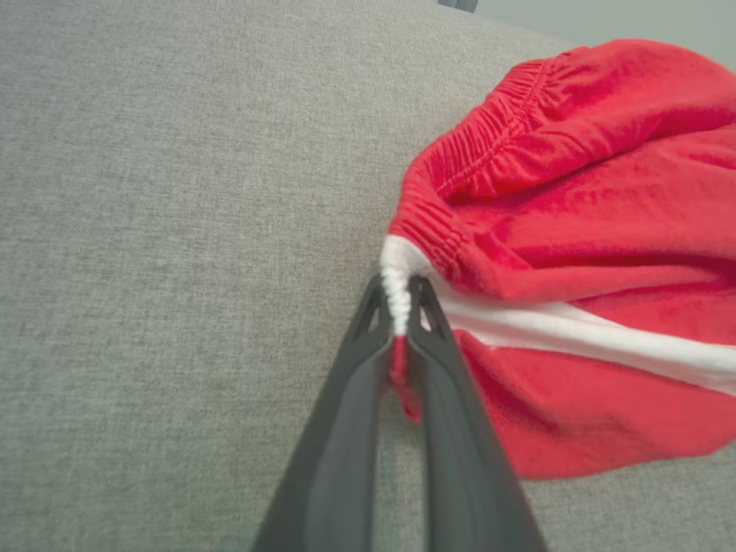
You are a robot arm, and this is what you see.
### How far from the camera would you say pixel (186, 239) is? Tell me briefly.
It's 5.2 inches away.

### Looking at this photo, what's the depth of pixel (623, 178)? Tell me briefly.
5.6 inches from the camera.

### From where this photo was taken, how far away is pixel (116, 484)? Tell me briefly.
The depth is 3.9 inches.

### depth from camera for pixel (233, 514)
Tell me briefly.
Looks like 4.0 inches.

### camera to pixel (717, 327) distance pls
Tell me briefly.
About 5.5 inches from the camera.

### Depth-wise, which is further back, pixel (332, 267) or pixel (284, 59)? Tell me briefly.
Probably pixel (284, 59).

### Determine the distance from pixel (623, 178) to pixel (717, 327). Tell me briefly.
They're about 2.8 inches apart.

